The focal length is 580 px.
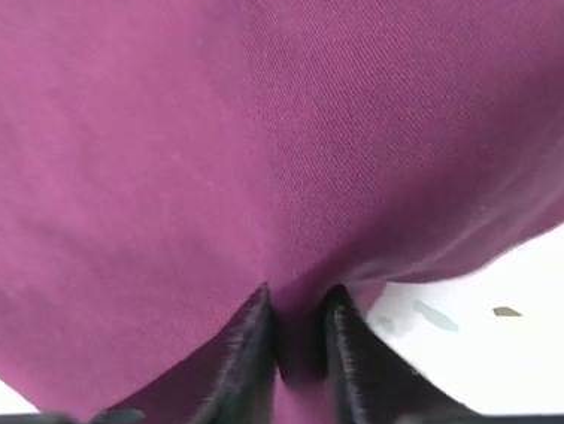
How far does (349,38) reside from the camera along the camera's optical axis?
0.12m

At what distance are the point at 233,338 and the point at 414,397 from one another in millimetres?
39

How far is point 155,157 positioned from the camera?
0.545ft

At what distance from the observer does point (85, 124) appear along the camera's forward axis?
17.3cm

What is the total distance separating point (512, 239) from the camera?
0.18 m

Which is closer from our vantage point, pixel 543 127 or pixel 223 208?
pixel 543 127

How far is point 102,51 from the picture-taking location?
6.39 inches

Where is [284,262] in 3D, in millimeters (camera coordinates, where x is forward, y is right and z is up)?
(132, 1, -11)

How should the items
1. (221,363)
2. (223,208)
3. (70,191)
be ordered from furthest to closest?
(70,191), (223,208), (221,363)

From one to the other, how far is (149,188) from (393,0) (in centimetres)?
9.1

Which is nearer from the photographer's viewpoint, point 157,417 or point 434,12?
point 157,417

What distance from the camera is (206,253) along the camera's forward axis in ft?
0.55

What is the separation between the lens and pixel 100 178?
0.18 m

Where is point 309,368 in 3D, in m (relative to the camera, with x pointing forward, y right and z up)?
(0.146, 0.007, -0.039)

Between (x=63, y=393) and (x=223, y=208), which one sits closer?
(x=223, y=208)

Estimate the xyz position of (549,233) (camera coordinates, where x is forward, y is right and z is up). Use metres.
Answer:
(0.187, 0.090, -0.007)

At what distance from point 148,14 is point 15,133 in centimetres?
6.2

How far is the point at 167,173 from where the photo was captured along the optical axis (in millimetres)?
166

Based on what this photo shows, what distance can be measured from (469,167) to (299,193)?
3.6cm

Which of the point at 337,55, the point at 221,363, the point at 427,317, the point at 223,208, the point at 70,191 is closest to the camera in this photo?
the point at 221,363

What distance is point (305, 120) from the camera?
121 mm

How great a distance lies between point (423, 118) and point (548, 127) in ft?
0.09

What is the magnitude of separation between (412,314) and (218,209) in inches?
3.84
